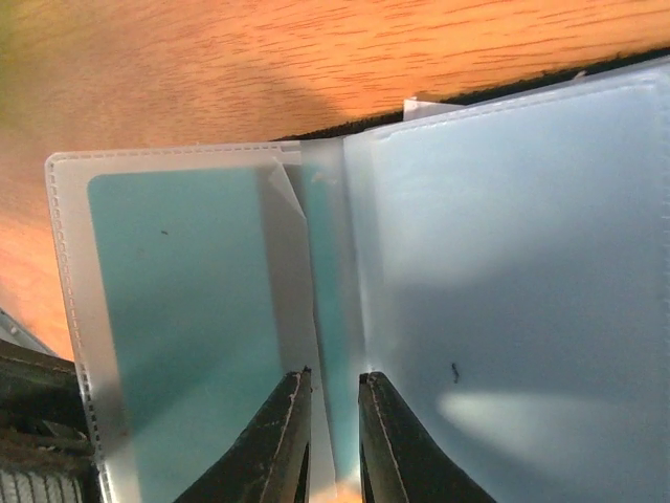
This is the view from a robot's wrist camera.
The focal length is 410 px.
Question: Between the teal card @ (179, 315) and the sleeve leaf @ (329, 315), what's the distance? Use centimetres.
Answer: Measured point to point, the teal card @ (179, 315) and the sleeve leaf @ (329, 315) are 3.6 cm apart.

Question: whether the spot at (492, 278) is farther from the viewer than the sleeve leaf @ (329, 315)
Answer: no

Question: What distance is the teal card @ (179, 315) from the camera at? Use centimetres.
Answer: The distance between the lens and the teal card @ (179, 315) is 8.6 cm.

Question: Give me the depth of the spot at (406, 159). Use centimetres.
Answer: Relative to the camera, the spot at (406, 159) sits at a depth of 8.6 cm.

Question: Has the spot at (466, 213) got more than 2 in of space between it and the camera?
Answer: yes

